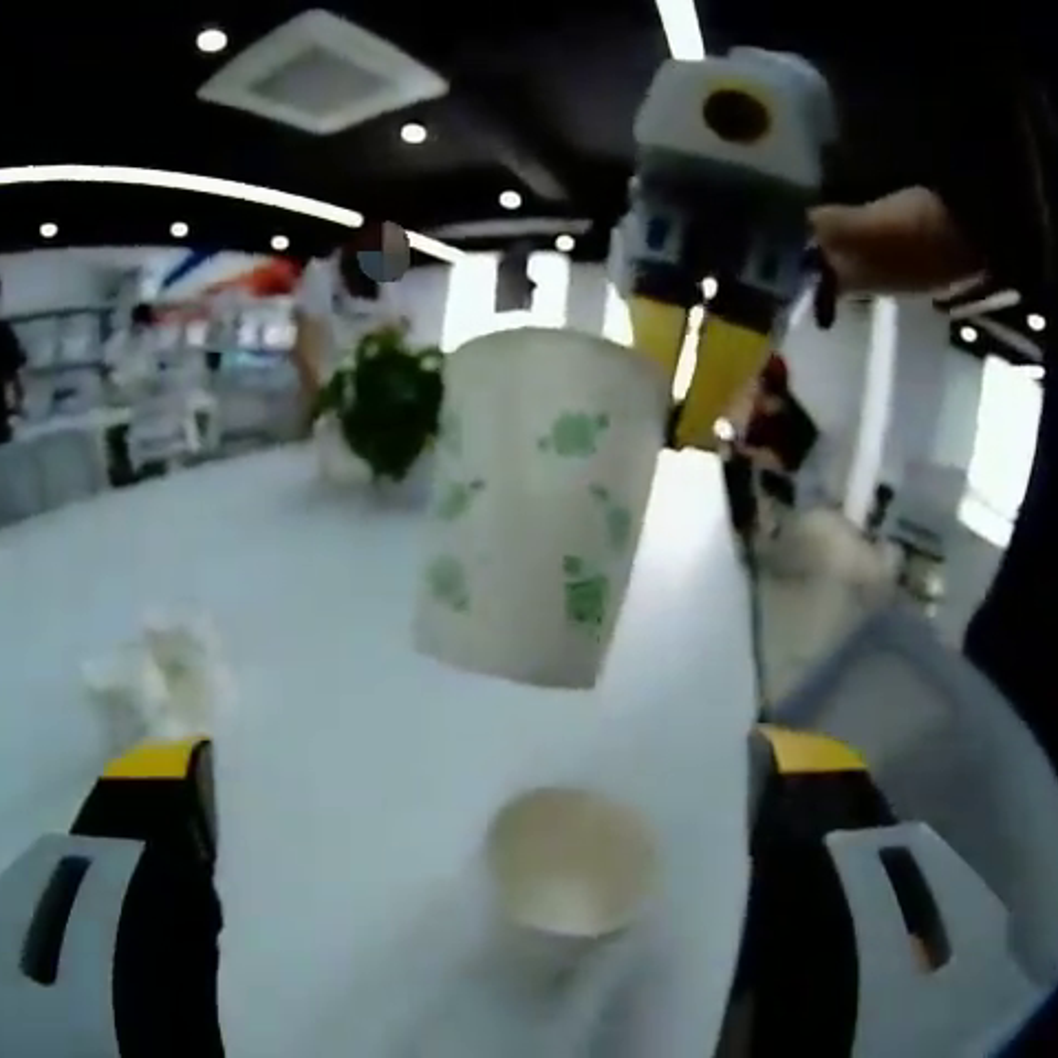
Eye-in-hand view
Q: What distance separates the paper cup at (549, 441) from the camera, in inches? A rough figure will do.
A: Approximately 4 inches.
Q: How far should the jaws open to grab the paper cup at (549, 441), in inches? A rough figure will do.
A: Approximately 2 inches.
